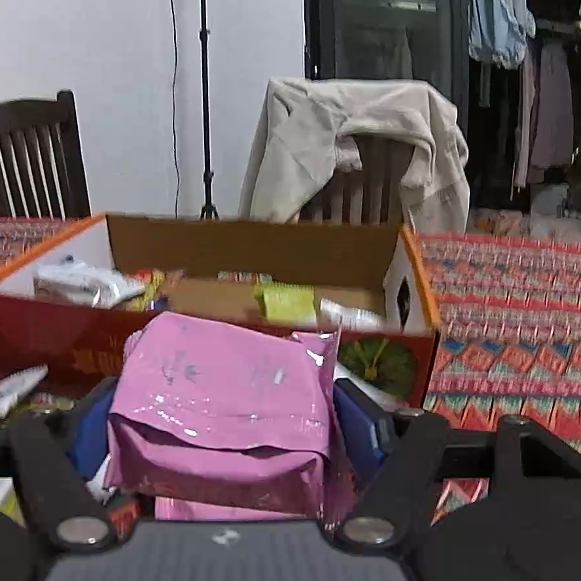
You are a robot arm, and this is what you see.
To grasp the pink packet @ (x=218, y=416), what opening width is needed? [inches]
I'd put it at 2.1 inches.
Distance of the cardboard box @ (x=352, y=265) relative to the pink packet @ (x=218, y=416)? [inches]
roughly 15.4 inches
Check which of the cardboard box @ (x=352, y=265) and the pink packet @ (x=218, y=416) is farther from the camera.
I think the cardboard box.
